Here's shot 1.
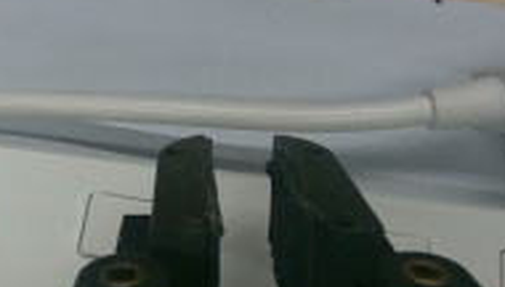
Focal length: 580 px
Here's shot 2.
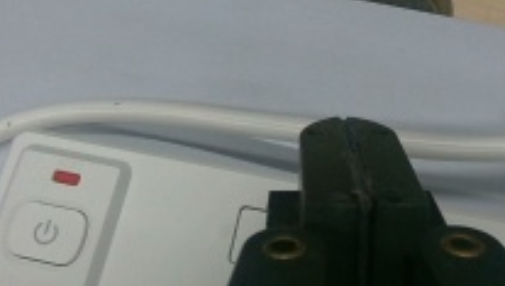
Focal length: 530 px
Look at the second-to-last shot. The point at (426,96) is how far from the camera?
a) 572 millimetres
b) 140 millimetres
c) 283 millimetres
b
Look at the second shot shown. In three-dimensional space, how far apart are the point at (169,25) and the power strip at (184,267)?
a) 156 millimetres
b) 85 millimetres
b
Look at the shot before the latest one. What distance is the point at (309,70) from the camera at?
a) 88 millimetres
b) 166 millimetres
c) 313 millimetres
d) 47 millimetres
b
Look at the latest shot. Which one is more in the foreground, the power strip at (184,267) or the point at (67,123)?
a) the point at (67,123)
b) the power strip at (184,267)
b
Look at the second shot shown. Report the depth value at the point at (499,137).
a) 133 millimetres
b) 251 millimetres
a
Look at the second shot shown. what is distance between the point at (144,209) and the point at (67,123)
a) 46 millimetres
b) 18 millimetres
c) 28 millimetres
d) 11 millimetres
a
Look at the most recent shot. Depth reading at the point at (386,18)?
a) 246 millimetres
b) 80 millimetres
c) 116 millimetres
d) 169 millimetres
d
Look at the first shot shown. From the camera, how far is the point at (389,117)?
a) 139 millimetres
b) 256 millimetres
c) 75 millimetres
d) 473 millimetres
a
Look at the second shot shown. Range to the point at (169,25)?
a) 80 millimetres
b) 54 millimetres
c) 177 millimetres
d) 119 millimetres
c
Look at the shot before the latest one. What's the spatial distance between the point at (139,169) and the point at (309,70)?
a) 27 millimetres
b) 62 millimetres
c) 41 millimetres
b
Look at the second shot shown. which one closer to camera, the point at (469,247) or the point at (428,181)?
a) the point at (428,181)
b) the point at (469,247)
b
